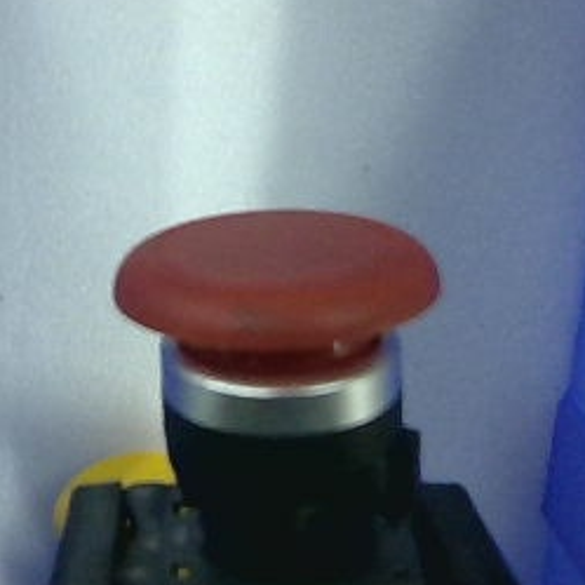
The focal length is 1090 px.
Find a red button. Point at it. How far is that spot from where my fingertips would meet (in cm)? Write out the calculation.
Where the fingertips would meet: pixel (268, 548), depth ≈ 16.0 cm
Red button: pixel (278, 290), depth ≈ 13.4 cm
Forward = object depth - fingertip depth = 13.4 - 16.0 = -2.6 cm
Right of the fingertips ≈ -0.1 cm
Down from the fingertips ≈ -4.1 cm
Distance = √(forward² + right² + down²) = √((-2.6)² + (-0.1)² + (-4.1)²) = 4.9 cm
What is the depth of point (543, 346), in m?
0.265
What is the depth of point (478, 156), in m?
0.253
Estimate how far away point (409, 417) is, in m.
0.270
